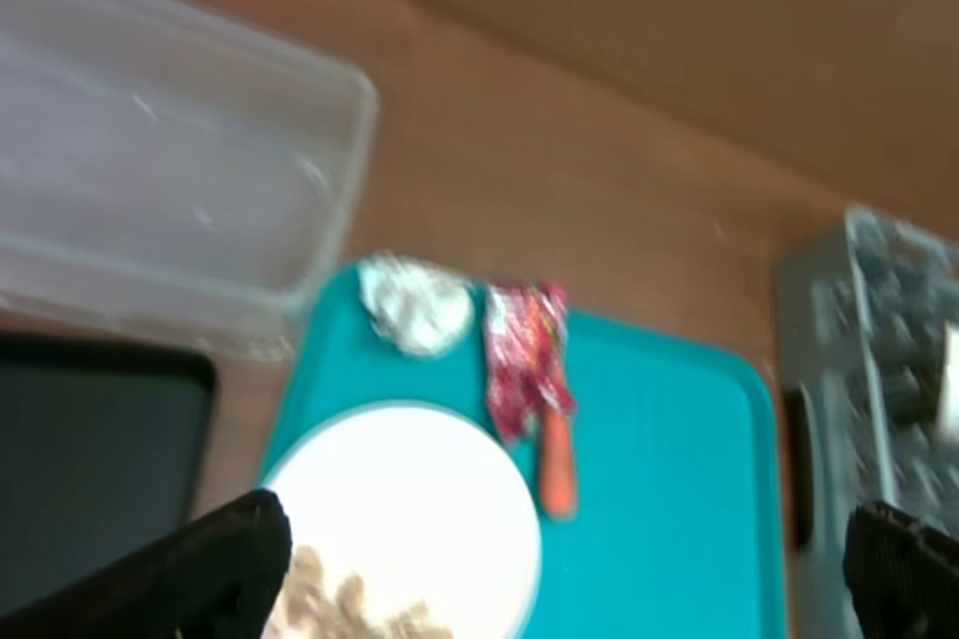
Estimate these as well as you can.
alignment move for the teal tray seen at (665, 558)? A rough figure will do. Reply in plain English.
The offset is 8 centimetres right and 31 centimetres down.
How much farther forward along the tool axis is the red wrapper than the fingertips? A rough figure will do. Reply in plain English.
The red wrapper: 35 centimetres.
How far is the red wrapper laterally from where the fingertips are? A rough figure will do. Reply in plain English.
That's 4 centimetres left.
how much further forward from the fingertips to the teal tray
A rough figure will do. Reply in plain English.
27 centimetres along the approach axis.
